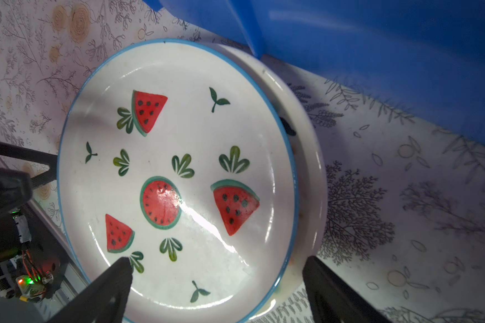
the cream plate at (x=309, y=161) offset left or right = 55mm right
axial distance tip to the cream plate at (x=309, y=161) = 37mm
